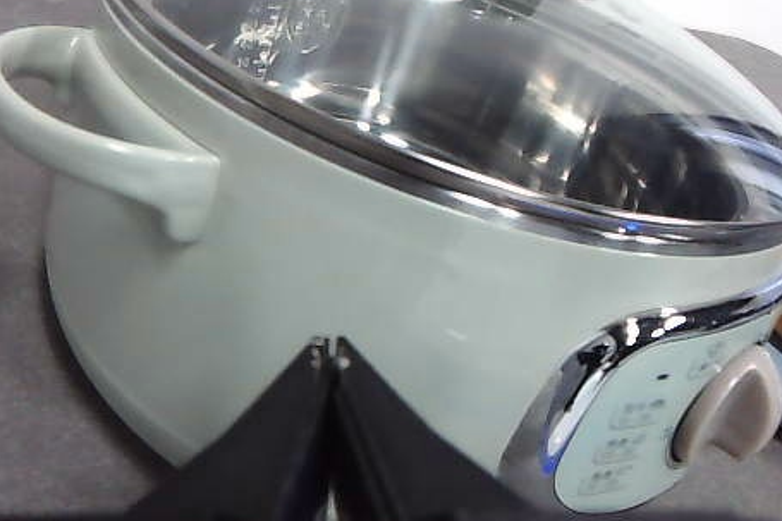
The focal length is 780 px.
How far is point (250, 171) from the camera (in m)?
0.183
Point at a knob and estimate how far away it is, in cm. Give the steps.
Pixel: (734, 415)
Opposite edges: (688, 461), (776, 373)
Span in pixels = √((776 − 688)² + (461 − 373)²) = 124 px
Actual span ≈ 3.7 cm
Depth = focal length × actual span ÷ span in pixels = 780 × 3.7 ÷ 124 = 23.3 cm
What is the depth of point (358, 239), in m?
0.179
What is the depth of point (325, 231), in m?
0.181
